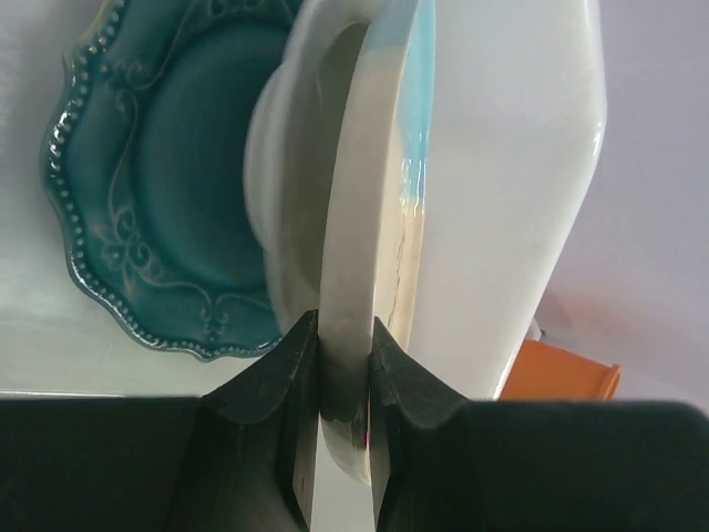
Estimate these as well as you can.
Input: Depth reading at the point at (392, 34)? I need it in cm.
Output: 11.8 cm
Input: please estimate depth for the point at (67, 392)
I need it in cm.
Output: 19.6 cm
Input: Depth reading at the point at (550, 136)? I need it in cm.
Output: 27.8 cm
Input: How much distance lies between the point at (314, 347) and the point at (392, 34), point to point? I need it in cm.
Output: 8.6 cm
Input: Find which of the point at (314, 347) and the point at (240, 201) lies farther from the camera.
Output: the point at (240, 201)
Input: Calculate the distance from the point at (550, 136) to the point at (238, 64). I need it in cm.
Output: 19.9 cm
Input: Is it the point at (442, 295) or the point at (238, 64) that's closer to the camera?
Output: the point at (238, 64)
